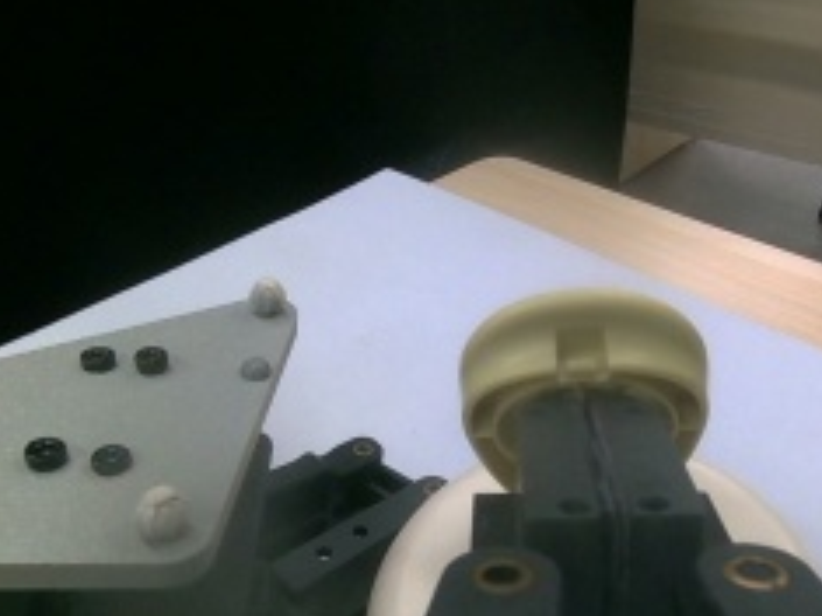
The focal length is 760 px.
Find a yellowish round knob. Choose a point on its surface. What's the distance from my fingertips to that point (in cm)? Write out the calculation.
Where the fingertips would meet: pixel (572, 463), depth: about 11.2 cm
Yellowish round knob: pixel (585, 358), depth: about 10.3 cm
Ahead = object depth - fingertip depth = 10.3 - 11.2 = -0.9 cm
Right of the fingertips: about 0.1 cm
Down from the fingertips: about -1.5 cm
Distance = sqrt(ahead^2 + right^2 + down^2) = sqrt((-0.9)^2 + 0.1^2 + (-1.5)^2) = 1.8 cm
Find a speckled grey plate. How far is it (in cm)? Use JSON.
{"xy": [19, 449], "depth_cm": 8.9}
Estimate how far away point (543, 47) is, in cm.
105.5
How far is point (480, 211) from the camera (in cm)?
47.2
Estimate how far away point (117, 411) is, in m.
0.098
